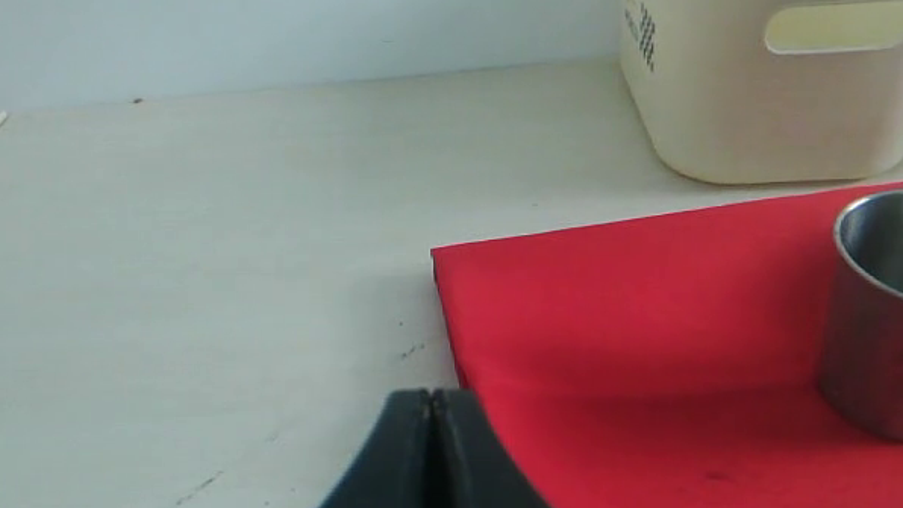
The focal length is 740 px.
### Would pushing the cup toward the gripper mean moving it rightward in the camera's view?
no

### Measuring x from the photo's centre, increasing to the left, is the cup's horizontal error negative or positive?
negative

